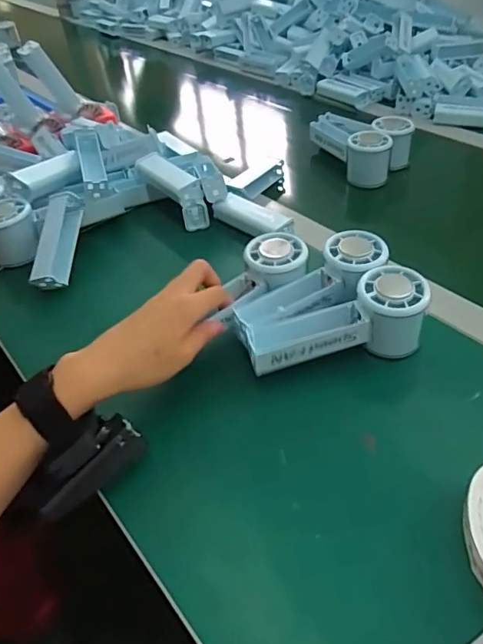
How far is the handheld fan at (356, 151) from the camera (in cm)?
68.4
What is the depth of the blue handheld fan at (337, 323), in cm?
40.6
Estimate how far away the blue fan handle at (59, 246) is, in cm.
51.4
